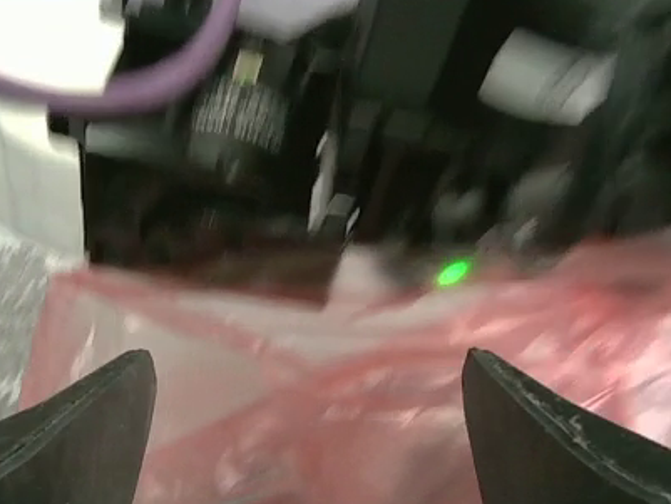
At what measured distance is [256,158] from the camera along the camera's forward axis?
18.0 centimetres

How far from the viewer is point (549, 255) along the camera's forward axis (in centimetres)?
19.4

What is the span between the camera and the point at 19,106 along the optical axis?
167 mm

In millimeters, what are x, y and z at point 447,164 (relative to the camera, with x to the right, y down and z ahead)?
(28, -22, 168)

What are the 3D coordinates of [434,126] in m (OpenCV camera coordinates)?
(0.024, -0.030, 0.162)

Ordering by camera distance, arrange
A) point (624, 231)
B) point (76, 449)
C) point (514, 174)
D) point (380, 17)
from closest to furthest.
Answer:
1. point (76, 449)
2. point (380, 17)
3. point (514, 174)
4. point (624, 231)

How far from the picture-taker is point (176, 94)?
0.18 m

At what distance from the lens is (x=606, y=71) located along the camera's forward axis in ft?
0.47

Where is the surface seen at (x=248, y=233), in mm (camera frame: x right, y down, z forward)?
(-24, -5, 181)

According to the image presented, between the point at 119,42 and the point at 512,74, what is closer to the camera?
the point at 512,74

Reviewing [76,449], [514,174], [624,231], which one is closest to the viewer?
[76,449]

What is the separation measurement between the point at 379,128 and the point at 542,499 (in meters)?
0.10

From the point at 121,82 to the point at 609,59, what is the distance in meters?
0.12

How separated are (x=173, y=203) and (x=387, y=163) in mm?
60

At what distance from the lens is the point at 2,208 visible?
189 millimetres

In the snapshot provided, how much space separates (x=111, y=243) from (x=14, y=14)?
6.8 cm

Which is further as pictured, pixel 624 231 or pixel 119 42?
pixel 624 231

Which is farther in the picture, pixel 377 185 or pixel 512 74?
pixel 377 185

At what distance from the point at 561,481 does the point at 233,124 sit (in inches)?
5.03

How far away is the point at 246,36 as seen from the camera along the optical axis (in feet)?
0.66

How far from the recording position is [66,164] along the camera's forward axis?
17.1cm

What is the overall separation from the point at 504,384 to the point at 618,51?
0.07 meters

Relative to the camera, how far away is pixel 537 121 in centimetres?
15.8
